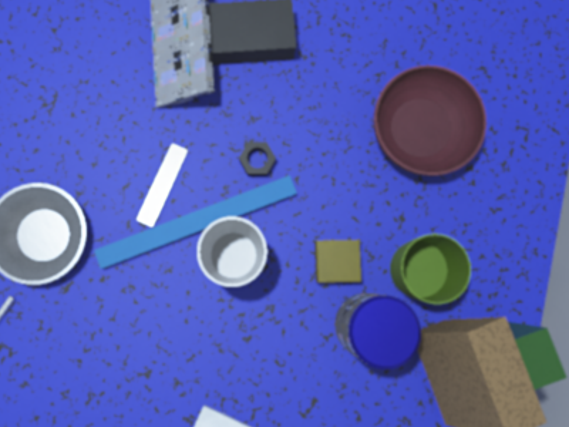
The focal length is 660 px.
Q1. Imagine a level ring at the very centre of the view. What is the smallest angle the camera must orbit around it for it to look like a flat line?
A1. 83 degrees.

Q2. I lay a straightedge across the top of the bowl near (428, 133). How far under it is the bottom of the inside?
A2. 4.2 centimeters.

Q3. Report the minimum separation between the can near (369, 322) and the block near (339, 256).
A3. 1.4 centimeters.

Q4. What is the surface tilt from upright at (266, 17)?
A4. 90 degrees.

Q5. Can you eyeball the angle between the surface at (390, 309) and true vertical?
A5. 90 degrees.

